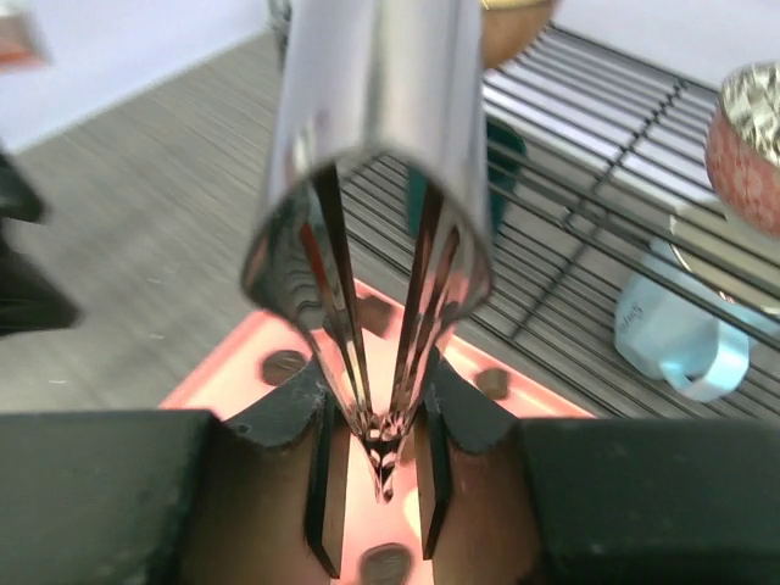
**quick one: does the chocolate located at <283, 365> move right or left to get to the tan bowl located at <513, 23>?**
right

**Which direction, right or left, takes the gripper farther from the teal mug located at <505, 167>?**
left

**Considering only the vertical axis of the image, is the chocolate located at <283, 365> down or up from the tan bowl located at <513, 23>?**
down

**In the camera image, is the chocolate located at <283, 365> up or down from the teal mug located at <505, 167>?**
down

